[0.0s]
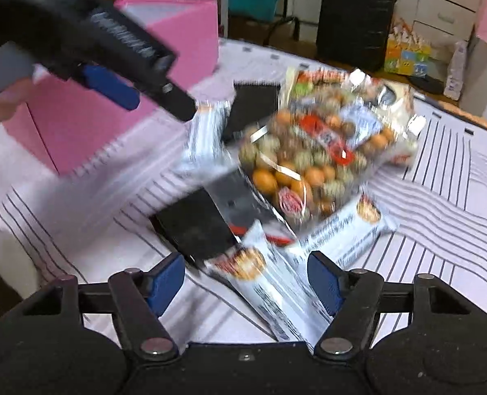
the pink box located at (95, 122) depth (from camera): 27.5 centimetres
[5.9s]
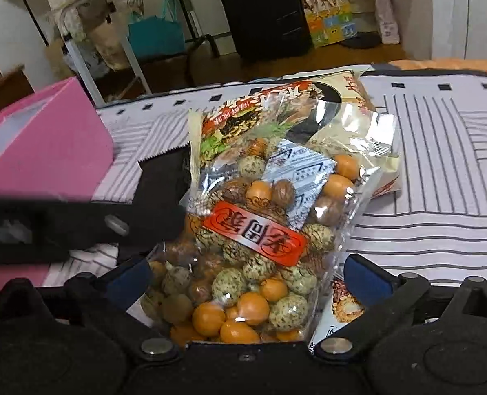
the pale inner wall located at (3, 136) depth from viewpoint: 34.2 centimetres
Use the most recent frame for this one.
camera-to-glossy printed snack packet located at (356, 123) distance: 18.6 centimetres
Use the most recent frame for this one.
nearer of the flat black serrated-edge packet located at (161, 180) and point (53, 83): the flat black serrated-edge packet located at (161, 180)
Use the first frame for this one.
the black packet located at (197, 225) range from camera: 21.3 centimetres
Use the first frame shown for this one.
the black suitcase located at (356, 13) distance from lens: 118.3 centimetres
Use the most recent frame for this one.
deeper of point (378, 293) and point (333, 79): point (333, 79)
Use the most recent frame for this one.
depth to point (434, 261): 15.2 centimetres
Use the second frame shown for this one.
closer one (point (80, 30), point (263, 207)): point (263, 207)
